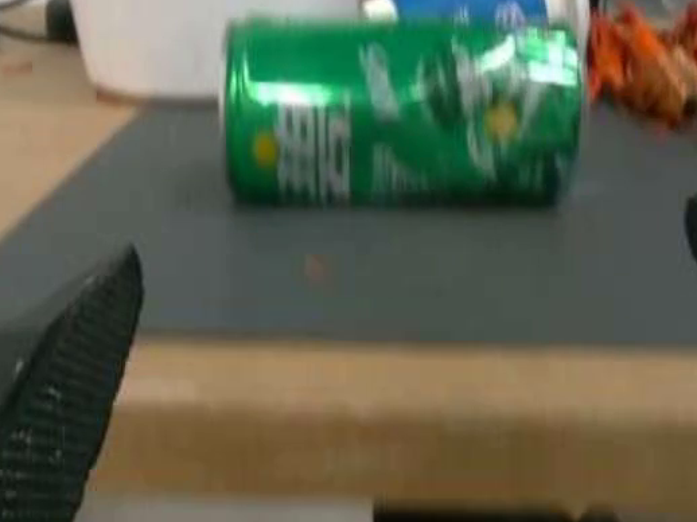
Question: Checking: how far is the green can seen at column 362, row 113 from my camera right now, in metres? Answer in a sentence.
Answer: The estimated depth of the green can seen at column 362, row 113 from the camera is 0.258 metres.

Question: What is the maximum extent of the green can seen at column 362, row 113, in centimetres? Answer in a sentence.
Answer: Tip to tip, the green can seen at column 362, row 113 measures about 14.3 centimetres.

